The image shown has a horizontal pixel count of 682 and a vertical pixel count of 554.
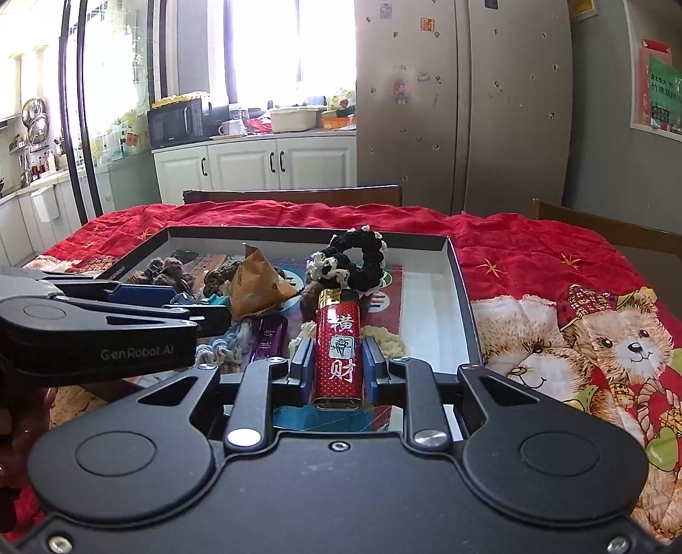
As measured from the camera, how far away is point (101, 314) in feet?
0.32

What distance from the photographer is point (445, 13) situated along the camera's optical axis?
860 mm

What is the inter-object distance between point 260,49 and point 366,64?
3.996ft

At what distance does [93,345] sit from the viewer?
79 millimetres

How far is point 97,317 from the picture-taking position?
9.3 cm

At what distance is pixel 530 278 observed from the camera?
280 mm

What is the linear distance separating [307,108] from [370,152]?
0.65 metres

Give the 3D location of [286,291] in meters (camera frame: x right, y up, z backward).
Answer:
(-0.037, -0.016, -0.223)

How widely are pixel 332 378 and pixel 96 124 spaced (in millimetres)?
2144

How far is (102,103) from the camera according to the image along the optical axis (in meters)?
1.37

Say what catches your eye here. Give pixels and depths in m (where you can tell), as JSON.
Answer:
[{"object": "red lighter", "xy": [339, 353], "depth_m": 0.132}, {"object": "cream scrunchie", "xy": [388, 336], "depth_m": 0.174}, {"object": "purple lighter", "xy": [268, 336], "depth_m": 0.209}, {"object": "bear-print red cloth", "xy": [554, 298], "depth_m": 0.249}, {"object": "black scrunchie", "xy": [358, 255]}]

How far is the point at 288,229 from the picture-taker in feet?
1.04

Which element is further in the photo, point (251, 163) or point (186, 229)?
point (251, 163)

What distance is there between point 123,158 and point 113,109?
0.35m

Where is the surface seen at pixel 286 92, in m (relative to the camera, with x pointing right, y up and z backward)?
(-0.355, 1.185, -1.882)

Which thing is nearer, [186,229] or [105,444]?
[105,444]

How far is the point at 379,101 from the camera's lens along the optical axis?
1092mm

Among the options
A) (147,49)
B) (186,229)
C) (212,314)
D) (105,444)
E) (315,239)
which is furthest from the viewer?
(147,49)
